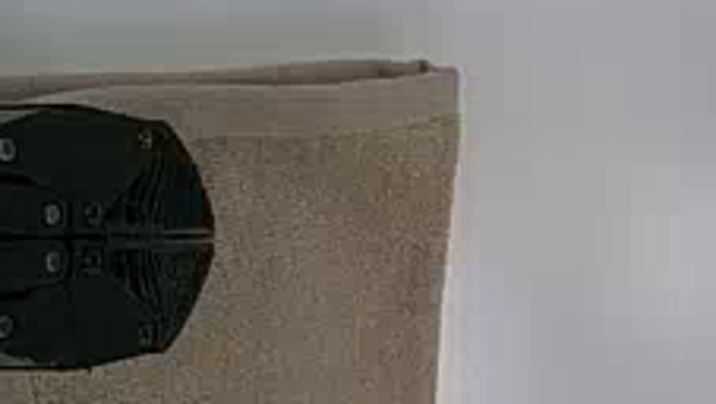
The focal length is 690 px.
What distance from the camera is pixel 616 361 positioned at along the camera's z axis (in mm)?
441

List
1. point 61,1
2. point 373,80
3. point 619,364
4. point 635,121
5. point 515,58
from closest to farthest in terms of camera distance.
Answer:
point 61,1, point 373,80, point 515,58, point 635,121, point 619,364

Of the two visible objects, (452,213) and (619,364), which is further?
(619,364)

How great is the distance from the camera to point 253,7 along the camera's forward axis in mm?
234

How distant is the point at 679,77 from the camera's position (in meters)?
0.384

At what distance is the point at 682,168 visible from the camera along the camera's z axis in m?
0.416

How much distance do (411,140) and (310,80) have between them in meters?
0.049

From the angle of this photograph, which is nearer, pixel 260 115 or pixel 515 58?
pixel 260 115

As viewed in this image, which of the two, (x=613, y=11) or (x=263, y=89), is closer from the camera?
(x=263, y=89)

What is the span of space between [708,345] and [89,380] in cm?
47.4

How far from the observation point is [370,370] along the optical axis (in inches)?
11.81

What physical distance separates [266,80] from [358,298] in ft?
0.318

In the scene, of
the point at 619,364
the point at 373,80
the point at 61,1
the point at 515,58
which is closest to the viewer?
the point at 61,1

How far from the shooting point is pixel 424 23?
27.4cm

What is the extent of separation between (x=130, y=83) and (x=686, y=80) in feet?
1.032

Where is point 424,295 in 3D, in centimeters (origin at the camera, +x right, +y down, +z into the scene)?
(3.0, 4.2, 30.4)

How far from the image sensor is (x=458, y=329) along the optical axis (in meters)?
0.339

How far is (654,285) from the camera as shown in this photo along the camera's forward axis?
0.441 m

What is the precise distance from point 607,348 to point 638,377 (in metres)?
0.061

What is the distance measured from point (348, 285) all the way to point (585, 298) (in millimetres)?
185

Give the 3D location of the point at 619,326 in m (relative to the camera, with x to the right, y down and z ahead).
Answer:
(0.173, 0.082, 0.430)

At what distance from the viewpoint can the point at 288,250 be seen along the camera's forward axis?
0.258 m

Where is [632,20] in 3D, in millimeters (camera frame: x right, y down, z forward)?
(142, -94, 344)
